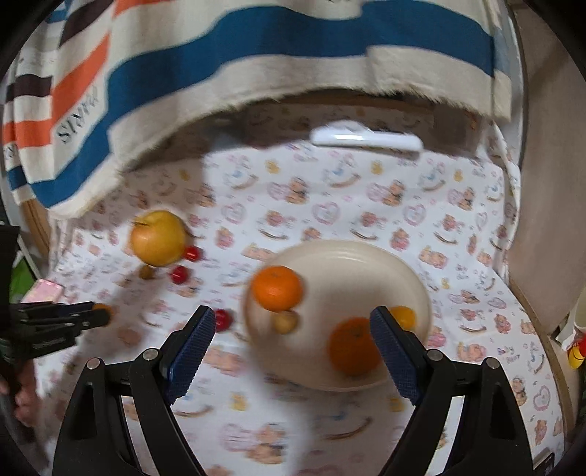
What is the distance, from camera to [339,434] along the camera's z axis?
12.6 centimetres

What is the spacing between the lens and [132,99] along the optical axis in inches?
5.79

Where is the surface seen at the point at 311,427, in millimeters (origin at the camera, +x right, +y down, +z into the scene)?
(14, 141, 134)

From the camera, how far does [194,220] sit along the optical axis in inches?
13.07

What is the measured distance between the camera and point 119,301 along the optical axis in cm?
24.9

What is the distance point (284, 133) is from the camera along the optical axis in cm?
33.1

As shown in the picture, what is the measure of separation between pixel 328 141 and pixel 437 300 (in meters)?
0.246

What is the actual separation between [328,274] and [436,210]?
0.192m

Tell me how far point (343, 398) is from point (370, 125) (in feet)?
1.246

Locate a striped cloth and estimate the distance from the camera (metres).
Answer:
(256, 55), 0.154 metres

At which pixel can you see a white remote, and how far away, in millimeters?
[366, 138], 235 millimeters

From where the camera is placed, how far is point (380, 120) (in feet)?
1.059

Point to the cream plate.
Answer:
[359, 278]

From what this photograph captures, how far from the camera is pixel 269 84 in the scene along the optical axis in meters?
0.176

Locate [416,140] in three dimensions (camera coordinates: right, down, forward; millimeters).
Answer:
(149, -128, 220)

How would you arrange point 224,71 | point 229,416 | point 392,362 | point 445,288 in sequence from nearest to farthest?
point 392,362 < point 229,416 < point 224,71 < point 445,288

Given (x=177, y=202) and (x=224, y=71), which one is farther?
(x=177, y=202)

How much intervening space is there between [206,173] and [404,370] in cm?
31.1

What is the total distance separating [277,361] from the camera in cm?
17.2

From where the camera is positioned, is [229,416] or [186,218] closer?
[229,416]
